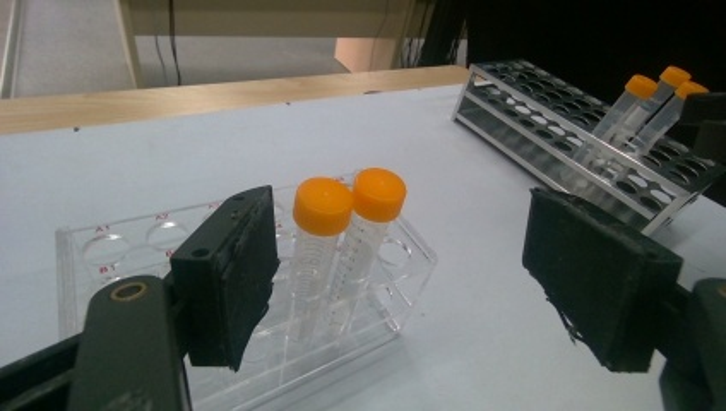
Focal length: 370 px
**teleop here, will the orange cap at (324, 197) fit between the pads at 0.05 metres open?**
Yep.

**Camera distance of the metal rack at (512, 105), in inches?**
16.6 inches.

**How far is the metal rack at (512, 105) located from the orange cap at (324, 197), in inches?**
14.3 inches.

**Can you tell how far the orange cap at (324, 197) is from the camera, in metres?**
0.131 metres.

